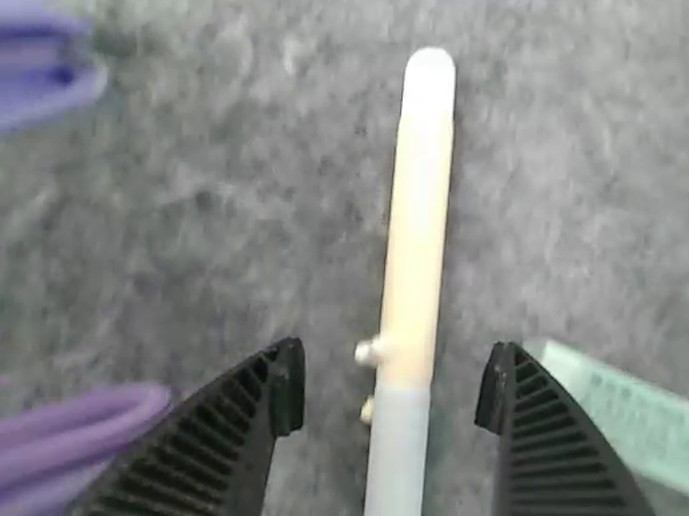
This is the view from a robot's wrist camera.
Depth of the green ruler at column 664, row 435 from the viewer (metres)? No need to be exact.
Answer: 0.12
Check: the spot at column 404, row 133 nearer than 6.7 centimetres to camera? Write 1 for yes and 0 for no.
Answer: 0
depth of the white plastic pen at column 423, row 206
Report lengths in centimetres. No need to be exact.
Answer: 13
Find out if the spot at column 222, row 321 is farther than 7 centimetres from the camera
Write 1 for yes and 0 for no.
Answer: 1
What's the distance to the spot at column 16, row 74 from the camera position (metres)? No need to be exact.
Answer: 0.14
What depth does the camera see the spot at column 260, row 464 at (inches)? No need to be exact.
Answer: 4
